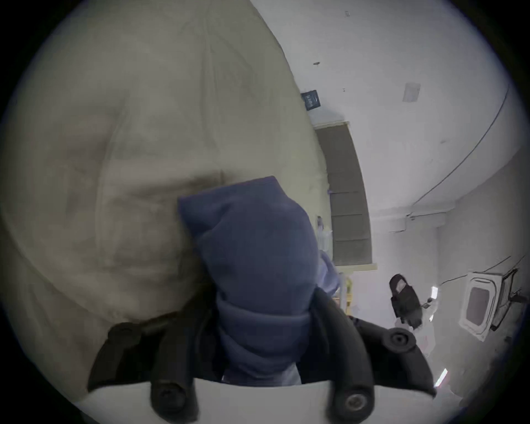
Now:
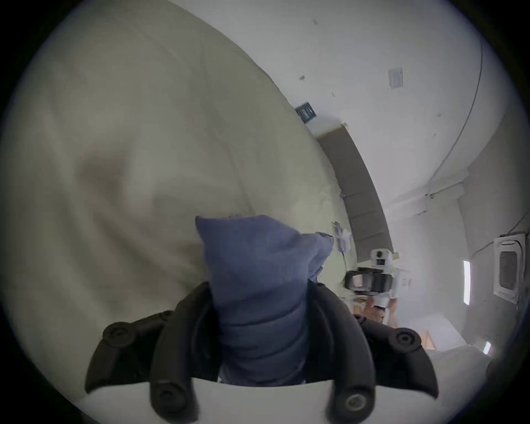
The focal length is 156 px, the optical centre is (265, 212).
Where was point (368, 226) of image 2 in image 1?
[350, 230]
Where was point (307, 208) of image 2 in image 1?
[296, 181]
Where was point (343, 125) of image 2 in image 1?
[345, 123]
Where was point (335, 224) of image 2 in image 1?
[319, 218]
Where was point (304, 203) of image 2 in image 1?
[294, 172]
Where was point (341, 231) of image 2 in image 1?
[323, 227]
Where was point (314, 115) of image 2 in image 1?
[318, 105]
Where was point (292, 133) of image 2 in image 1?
[293, 102]
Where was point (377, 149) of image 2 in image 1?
[372, 159]
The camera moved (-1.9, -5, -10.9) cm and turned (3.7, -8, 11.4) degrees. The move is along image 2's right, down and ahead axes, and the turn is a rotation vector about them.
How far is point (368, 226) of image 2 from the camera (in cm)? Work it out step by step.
Same point in image 1: (350, 230)
Lens distortion: too large to triangulate
Estimated depth ~ 93.0 cm
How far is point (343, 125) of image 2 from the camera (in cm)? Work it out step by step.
Same point in image 1: (345, 123)
Lens distortion: too large to triangulate
Estimated depth ~ 117.8 cm
